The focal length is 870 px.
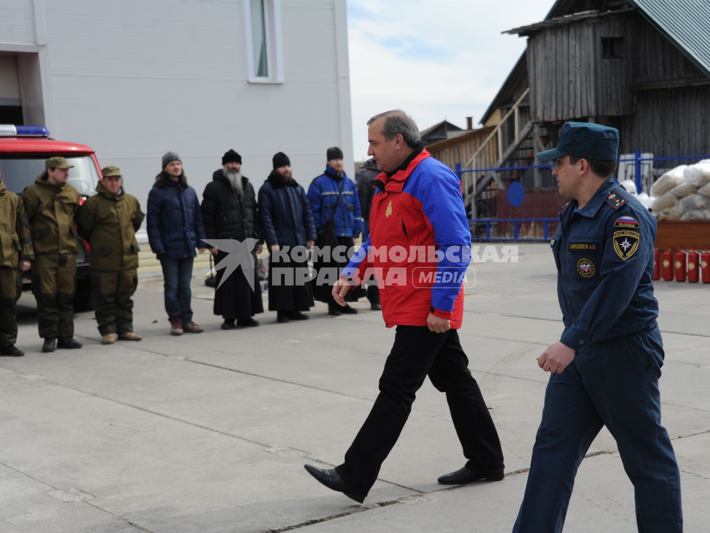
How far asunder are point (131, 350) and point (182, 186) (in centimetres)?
198

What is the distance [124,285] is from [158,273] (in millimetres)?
7550

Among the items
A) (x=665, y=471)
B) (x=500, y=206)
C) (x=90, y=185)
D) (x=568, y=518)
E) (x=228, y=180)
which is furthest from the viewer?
(x=500, y=206)

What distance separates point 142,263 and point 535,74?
1569 centimetres

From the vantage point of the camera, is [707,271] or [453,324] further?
[707,271]

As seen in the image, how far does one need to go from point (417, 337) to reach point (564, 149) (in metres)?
1.38

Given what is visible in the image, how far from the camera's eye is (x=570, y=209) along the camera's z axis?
3.33m

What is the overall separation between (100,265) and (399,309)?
5.78 meters

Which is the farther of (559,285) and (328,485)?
(328,485)

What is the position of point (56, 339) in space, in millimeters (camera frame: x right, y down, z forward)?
(-3321, 813, 9754)

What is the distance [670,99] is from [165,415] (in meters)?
22.7

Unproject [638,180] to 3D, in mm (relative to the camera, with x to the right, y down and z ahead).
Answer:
(6221, -1878, 19197)

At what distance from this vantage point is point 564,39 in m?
26.4

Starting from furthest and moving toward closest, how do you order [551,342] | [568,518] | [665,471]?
[551,342] > [568,518] > [665,471]

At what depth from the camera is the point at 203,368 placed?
26.1ft

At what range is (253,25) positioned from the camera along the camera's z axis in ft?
58.7

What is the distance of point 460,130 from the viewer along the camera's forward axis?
189ft

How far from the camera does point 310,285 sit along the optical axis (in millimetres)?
10650

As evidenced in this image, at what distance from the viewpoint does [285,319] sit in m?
10.5

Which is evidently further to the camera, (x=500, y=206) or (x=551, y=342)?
(x=500, y=206)

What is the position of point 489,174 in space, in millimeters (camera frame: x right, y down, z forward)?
(4398, -3009, 28547)

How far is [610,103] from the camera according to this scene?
26067 mm

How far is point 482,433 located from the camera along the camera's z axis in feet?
14.9
